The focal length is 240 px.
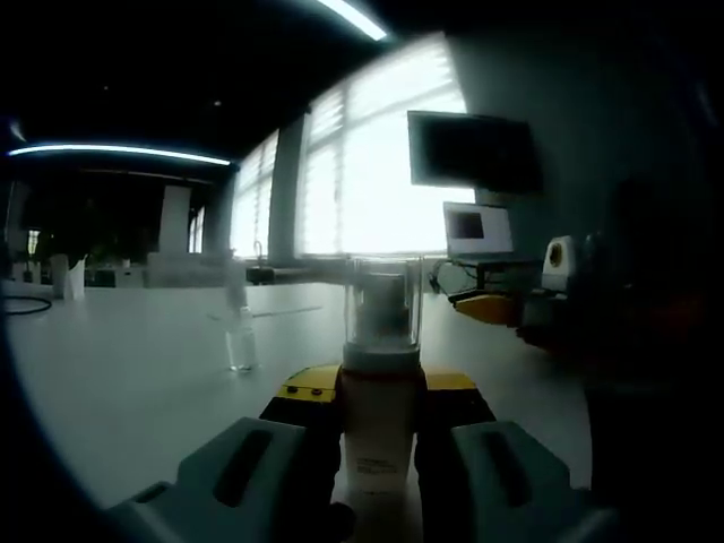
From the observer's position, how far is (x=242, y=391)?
0.178 m

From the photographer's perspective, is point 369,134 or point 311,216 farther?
point 311,216

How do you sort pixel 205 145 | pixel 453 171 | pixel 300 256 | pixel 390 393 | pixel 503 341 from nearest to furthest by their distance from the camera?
1. pixel 390 393
2. pixel 503 341
3. pixel 453 171
4. pixel 300 256
5. pixel 205 145

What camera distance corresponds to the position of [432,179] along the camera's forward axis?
942 millimetres

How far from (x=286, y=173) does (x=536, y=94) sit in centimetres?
254.8

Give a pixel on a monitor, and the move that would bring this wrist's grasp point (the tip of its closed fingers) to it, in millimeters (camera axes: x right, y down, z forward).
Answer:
[474, 149], offset (463, -546, 782)

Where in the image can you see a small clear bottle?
(240, 339)

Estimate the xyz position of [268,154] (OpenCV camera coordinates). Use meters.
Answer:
(-1.451, -1.547, 2.989)

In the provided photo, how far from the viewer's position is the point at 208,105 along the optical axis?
6.511 feet

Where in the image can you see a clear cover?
[384,300]

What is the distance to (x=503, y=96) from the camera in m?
0.953

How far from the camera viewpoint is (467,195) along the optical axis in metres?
1.274

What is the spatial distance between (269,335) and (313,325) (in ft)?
0.361

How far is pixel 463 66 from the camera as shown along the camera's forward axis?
1.153 meters

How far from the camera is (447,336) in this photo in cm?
37.6

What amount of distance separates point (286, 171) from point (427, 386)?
2.895 meters

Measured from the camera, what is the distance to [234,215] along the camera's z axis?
361.4 cm

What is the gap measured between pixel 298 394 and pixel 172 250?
208.73 inches

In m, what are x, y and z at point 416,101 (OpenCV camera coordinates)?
(0.355, -1.218, 1.503)

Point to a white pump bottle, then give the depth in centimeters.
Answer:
[378, 441], 8.1 centimeters
